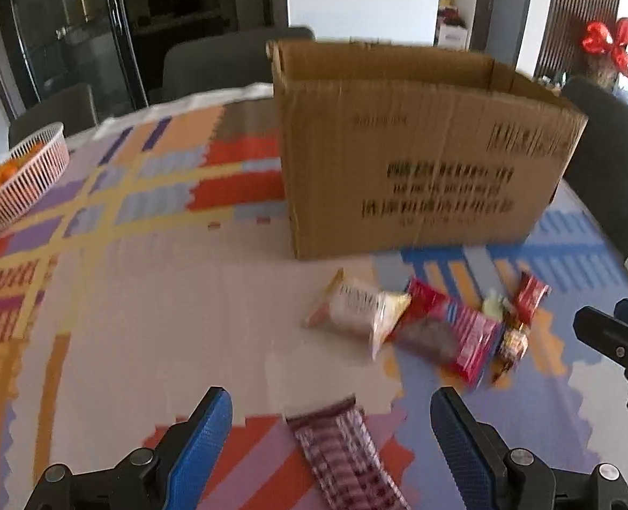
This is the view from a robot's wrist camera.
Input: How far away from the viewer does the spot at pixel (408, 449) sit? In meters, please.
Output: 0.174 m.
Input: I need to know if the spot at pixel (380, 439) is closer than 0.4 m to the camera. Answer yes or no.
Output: Yes.
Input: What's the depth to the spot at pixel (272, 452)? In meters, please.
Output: 0.178 m.
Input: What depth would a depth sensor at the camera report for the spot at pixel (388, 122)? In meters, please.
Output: 0.186 m.
